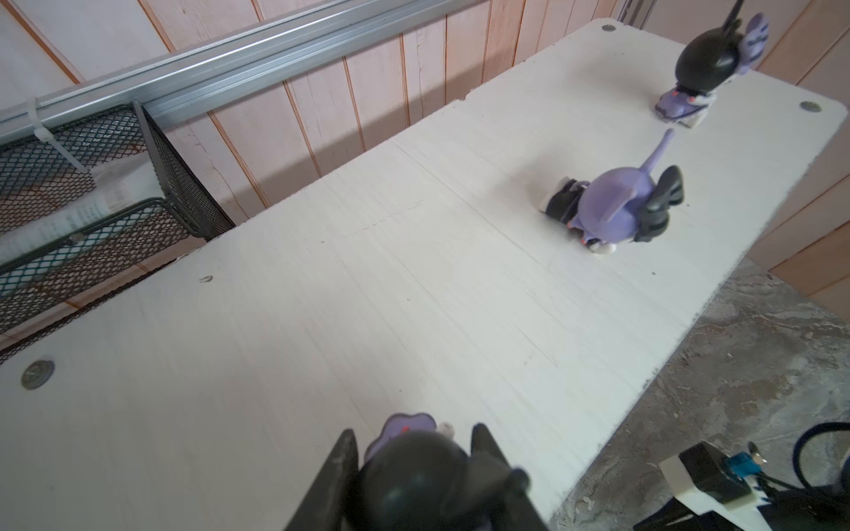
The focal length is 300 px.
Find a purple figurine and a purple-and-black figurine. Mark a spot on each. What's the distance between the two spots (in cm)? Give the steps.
Purple figurine: pixel (618, 207), depth ≈ 12.8 cm
Purple-and-black figurine: pixel (721, 54), depth ≈ 17.2 cm
Gap across the image ≈ 12.8 cm
Depth gap = 17.2 − 12.8 = 4.4 cm
Total distance = √(gap across the image² + depth gap²) = √(12.8² + 4.4²) = 13.5 cm
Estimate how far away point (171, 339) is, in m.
0.140
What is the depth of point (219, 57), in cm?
22.1
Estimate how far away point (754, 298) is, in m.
0.506
